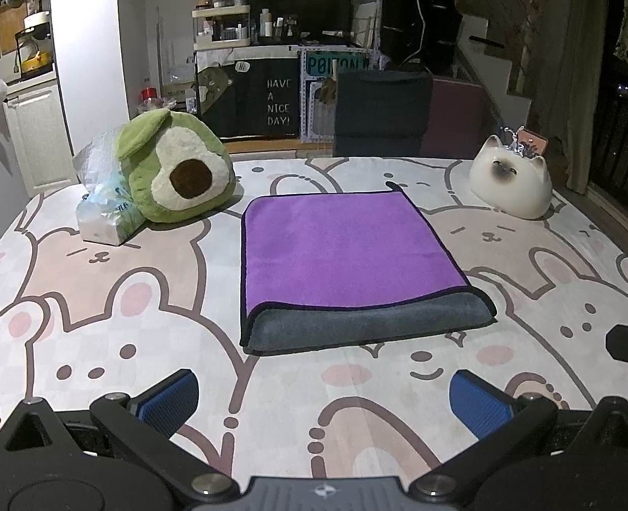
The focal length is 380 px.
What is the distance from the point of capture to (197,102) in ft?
6.911

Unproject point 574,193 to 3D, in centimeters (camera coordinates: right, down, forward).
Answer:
(210.4, -54.5, 254.7)

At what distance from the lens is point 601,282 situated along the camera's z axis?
1.633 ft

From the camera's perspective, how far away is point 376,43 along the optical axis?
1923 mm

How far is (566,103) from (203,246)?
3.260 metres

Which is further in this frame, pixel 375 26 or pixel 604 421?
pixel 375 26

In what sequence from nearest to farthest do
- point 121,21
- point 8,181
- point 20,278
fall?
point 20,278 → point 8,181 → point 121,21

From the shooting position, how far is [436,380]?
0.363m

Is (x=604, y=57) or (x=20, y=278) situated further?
(x=604, y=57)

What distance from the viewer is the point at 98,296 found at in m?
0.450

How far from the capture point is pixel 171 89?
89.72 inches

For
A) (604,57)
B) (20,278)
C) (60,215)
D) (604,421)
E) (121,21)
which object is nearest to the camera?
(604,421)

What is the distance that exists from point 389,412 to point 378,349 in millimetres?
78

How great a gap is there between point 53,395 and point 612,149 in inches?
136.16

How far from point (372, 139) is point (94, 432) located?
1.465 m

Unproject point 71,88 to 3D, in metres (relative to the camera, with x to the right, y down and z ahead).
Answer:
(-1.433, -1.017, 1.766)

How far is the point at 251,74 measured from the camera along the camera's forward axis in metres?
2.049

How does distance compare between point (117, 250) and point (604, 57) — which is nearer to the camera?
point (117, 250)

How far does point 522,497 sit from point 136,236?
1.988ft

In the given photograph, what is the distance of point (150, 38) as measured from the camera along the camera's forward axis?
2060 mm

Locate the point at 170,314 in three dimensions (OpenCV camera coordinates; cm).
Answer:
(-17.3, 6.8, 43.0)

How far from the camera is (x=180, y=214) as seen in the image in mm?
570

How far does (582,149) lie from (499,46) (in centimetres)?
120.4
